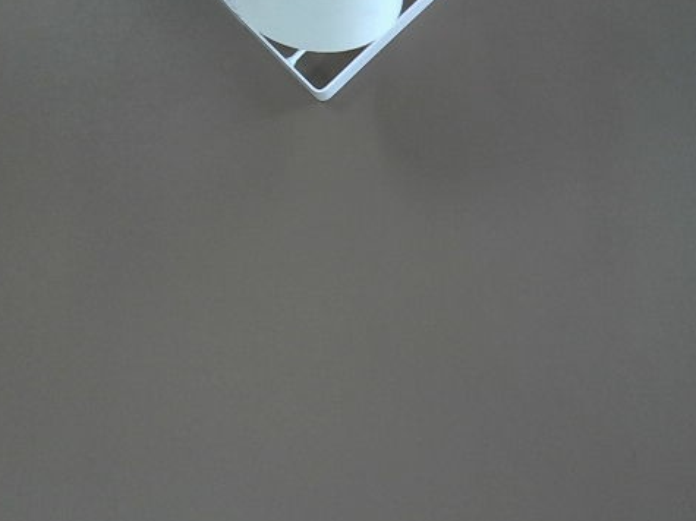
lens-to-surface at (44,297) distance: 15.4 in
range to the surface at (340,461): 14.2 in
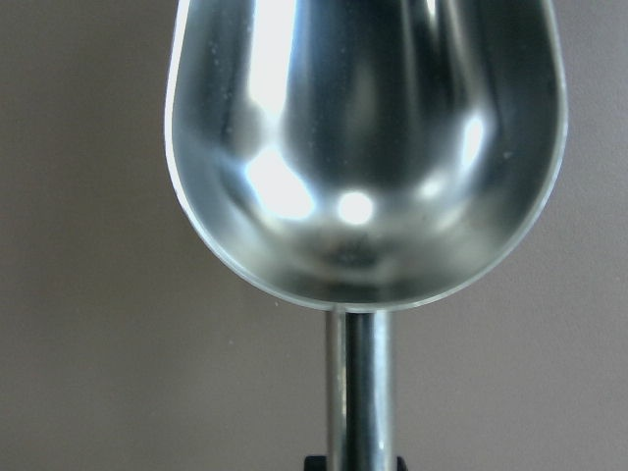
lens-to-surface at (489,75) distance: 5.5 in
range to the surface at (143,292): 8.1 in
